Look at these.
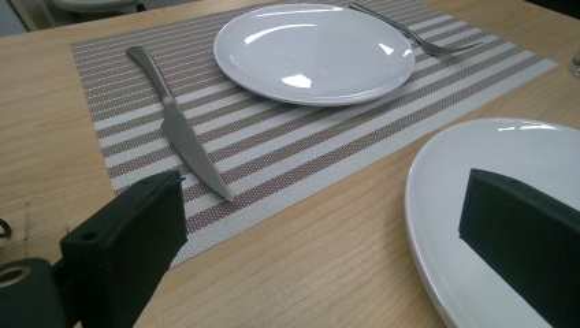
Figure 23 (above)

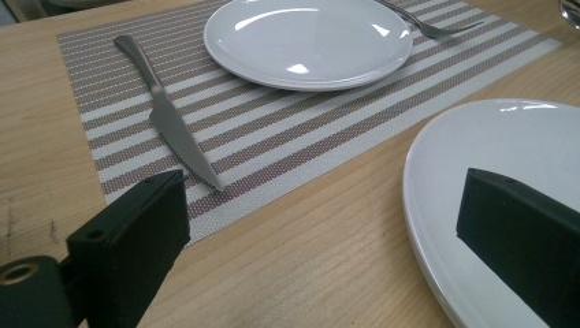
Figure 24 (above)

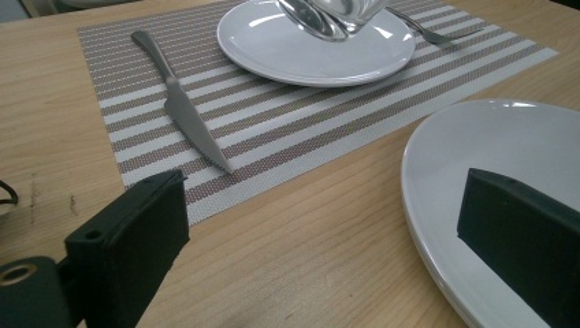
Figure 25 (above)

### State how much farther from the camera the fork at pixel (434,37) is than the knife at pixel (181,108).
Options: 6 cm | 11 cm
11 cm

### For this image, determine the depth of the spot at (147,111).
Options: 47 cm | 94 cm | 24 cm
24 cm

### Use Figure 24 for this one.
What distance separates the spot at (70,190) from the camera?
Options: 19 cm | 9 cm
19 cm

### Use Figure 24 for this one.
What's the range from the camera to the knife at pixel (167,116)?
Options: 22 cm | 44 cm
22 cm

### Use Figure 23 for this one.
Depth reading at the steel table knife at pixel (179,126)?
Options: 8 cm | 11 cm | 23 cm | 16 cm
23 cm

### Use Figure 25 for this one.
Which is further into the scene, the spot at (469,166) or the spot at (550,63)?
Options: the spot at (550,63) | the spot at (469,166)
the spot at (550,63)

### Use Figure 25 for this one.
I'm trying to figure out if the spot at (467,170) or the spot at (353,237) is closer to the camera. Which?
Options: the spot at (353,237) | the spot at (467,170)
the spot at (353,237)

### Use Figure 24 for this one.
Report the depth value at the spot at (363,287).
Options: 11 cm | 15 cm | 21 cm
15 cm

